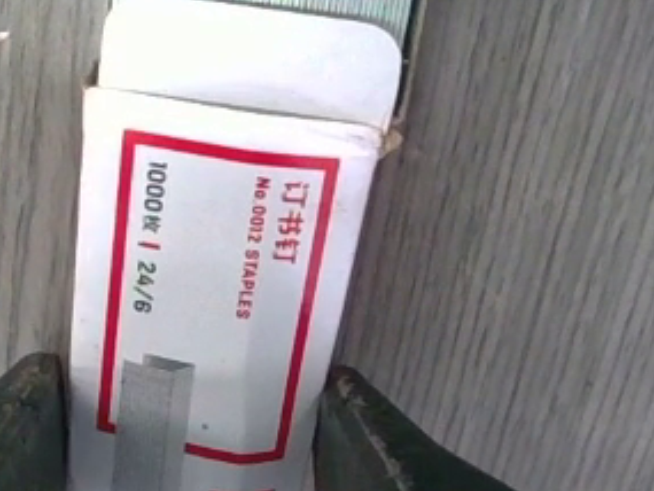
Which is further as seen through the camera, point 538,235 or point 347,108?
point 538,235

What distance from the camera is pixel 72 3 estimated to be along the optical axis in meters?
0.127

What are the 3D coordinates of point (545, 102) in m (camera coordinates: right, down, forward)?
(0.028, -0.019, 0.136)

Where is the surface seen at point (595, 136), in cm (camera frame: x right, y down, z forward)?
(3.5, -1.4, 13.8)

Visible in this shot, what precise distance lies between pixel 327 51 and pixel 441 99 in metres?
0.026

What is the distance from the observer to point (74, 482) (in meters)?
0.132

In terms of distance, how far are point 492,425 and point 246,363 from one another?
4.7 cm

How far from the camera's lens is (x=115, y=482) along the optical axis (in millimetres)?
131

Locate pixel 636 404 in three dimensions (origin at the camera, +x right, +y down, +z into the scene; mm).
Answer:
(46, 24, 154)

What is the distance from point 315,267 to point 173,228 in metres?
0.018

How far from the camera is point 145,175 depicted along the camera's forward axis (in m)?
0.116

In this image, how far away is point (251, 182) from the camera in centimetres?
11.7

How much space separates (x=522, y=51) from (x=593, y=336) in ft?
0.143

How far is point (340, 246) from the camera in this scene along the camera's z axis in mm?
121

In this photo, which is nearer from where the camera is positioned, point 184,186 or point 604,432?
point 184,186

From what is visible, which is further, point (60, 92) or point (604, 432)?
point (604, 432)

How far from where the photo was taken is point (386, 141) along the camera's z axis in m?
0.119

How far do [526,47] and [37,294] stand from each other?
0.250ft

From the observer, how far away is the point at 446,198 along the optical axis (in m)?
0.140

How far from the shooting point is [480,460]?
0.513 feet

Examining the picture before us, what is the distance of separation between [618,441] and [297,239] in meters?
0.067
